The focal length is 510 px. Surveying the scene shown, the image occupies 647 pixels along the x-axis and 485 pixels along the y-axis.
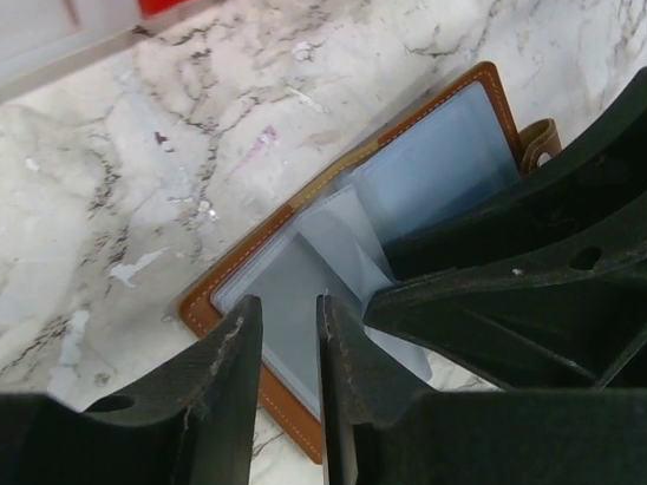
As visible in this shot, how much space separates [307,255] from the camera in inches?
7.82

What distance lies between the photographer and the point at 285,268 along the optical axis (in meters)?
0.20

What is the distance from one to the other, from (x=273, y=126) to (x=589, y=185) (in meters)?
0.12

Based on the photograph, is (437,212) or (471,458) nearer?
(471,458)

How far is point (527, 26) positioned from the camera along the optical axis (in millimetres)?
241

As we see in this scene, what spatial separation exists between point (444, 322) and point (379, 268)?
3.6 centimetres

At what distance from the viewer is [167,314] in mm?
181

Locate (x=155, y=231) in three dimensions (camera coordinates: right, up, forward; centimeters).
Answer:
(-5.7, 0.4, 17.3)

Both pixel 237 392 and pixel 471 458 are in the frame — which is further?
pixel 237 392

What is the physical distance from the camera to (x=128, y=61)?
158 millimetres

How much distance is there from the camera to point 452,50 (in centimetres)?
22.2

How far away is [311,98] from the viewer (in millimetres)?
192

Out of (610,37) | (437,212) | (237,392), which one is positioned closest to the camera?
(237,392)

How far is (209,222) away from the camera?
0.18 metres

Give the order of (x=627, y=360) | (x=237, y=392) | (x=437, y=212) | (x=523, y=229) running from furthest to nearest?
(x=437, y=212), (x=523, y=229), (x=627, y=360), (x=237, y=392)

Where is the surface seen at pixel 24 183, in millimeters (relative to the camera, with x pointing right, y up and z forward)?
(-89, 18, 150)

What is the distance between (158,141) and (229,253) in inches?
1.84

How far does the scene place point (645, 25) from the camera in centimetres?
28.7

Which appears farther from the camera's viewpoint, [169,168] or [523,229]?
[523,229]

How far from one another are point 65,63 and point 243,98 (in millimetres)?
57

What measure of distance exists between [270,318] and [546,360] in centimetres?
10.1

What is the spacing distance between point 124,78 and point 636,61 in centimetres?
27.8

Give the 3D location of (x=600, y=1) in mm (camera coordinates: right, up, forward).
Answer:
(143, 125, 264)
